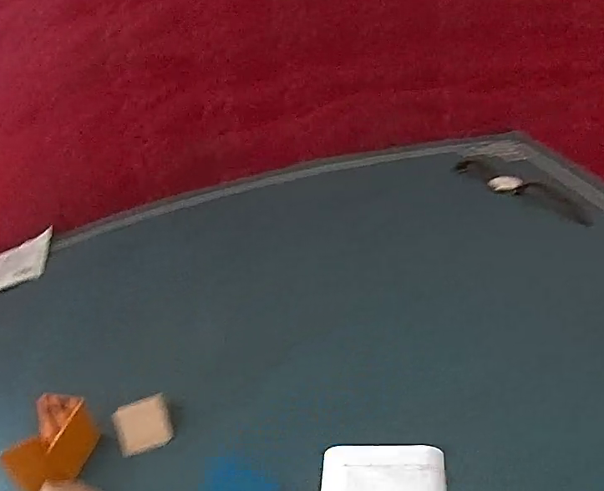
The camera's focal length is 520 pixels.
From this vantage point, how far off is pixel column 367, row 437? Reply in plain English.
Around 254 millimeters.
From this vantage point, how far off is pixel column 3, row 165? Reply in plain English.
Around 567 millimeters.
From this vantage point, how far off is pixel column 512, row 155? Reply in plain English.
Around 588 millimeters.
From this vantage point, how far off is pixel column 408, row 431? Reply in plain English.
Around 252 millimeters.
From this vantage point, how far off is pixel column 2, row 108? Reply in plain English.
Around 543 millimeters.
From this vantage point, how far off is pixel column 397, row 292? Reply in plain English.
Around 366 millimeters.
distance pixel column 397, row 292 and pixel column 408, row 431
Reply in plain English.
Estimated: 130 millimeters.
